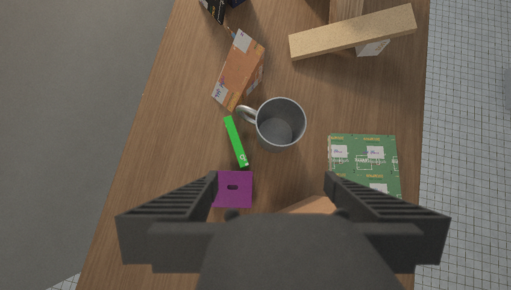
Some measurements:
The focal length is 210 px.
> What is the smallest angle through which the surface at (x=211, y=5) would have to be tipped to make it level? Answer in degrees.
70°
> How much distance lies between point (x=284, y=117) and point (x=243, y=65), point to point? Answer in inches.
4.6 inches
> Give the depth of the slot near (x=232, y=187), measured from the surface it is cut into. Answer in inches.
0.4 inches
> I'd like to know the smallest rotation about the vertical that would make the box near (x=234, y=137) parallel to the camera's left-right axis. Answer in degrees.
70°
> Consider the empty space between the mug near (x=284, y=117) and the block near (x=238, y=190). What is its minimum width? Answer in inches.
1.8 inches
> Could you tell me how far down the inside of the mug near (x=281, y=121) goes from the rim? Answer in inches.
3.3 inches
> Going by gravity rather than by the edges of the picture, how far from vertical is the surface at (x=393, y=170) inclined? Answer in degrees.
90°
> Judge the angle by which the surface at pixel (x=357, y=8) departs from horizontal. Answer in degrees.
55°
